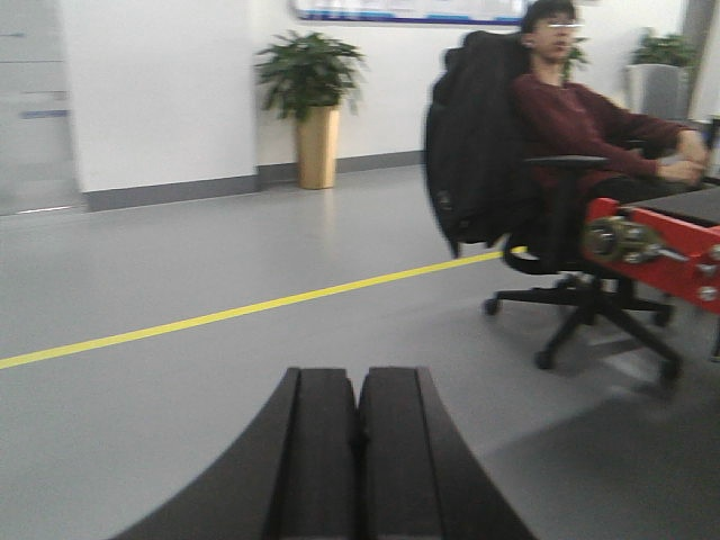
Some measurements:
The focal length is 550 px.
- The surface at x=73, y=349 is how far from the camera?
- 6.0 ft
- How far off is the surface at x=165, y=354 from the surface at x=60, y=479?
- 1.8 ft
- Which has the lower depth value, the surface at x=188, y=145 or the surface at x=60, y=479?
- the surface at x=60, y=479
